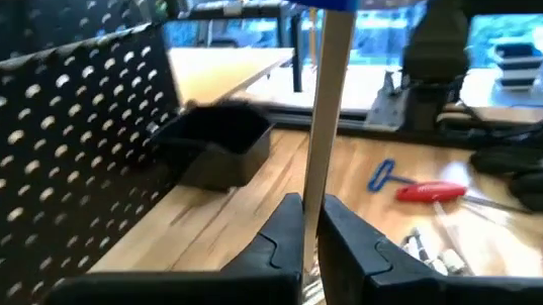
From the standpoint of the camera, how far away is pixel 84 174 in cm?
28.9

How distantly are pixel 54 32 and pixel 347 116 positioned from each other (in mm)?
439

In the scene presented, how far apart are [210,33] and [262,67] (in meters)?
1.986

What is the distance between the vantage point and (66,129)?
0.268 meters

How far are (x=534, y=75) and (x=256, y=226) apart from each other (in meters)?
2.791

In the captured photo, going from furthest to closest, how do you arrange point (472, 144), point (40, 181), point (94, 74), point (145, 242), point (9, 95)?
point (472, 144), point (145, 242), point (94, 74), point (40, 181), point (9, 95)

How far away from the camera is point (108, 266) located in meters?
0.332

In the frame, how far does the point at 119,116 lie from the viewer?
31.9 centimetres

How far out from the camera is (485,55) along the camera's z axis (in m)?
2.669

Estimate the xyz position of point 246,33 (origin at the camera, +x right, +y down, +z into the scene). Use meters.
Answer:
(-0.232, -1.095, 3.016)

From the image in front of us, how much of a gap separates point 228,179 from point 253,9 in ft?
5.075

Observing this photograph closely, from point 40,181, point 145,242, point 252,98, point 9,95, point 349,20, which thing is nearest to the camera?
point 349,20

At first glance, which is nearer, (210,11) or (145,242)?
(145,242)

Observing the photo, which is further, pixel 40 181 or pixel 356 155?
pixel 356 155

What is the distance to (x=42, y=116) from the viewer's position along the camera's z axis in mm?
250

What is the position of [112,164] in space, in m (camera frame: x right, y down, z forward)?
(-0.155, 0.011, 0.318)

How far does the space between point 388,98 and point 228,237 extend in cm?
40.3

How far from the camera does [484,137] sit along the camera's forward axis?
45.4 cm

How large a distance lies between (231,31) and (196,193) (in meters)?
2.819

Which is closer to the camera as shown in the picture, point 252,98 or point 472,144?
point 472,144

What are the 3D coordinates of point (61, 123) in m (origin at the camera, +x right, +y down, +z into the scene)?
(-0.171, -0.023, 0.264)

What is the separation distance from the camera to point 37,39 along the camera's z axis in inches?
9.32

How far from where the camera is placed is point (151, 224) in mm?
384
